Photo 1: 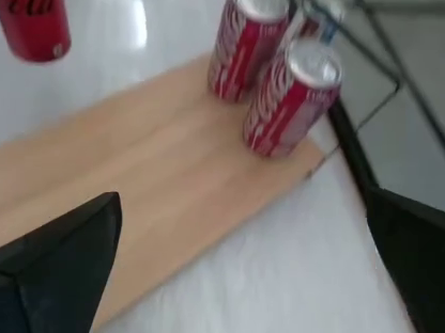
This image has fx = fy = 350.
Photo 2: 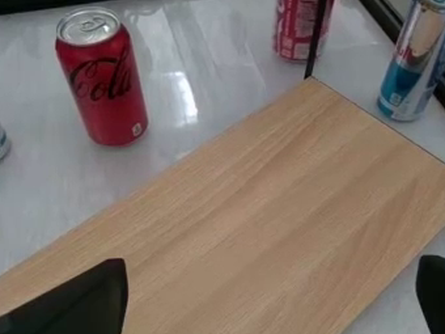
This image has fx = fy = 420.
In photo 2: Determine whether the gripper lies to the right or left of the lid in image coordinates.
Right.
